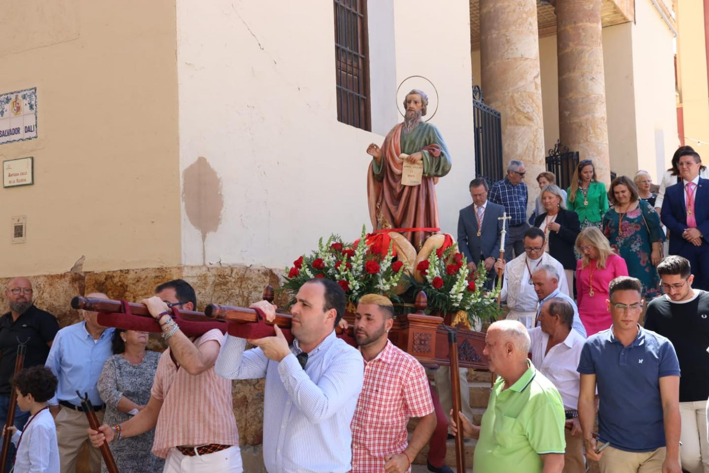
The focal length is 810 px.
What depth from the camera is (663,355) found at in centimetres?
446

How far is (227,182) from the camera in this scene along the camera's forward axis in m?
7.05

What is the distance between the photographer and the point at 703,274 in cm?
763

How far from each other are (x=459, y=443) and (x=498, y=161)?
9181mm

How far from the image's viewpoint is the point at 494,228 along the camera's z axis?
873 cm

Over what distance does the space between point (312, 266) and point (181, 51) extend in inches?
86.4

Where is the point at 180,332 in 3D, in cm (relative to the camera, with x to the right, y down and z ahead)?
(-77, 42, 358)

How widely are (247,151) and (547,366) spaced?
342 cm

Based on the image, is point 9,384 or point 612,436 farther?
point 9,384

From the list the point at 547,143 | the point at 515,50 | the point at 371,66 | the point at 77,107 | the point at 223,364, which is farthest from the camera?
the point at 547,143

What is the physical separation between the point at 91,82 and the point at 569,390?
4.75m

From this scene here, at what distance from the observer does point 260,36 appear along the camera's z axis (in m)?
7.58

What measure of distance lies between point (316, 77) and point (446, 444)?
408 centimetres

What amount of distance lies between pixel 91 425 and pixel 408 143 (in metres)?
3.82

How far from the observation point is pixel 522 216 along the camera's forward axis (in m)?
9.64

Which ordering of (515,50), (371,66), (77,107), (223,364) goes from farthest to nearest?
(515,50)
(371,66)
(77,107)
(223,364)

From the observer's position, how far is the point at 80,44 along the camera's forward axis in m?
7.17

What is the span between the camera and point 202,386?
4062mm

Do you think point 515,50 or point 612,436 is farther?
point 515,50

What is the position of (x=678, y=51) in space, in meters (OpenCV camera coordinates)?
(11.10, -6.31, 27.78)

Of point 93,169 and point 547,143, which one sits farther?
point 547,143

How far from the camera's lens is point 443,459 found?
5.59m

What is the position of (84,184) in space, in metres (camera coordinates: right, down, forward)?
(-2.35, -0.45, 7.07)
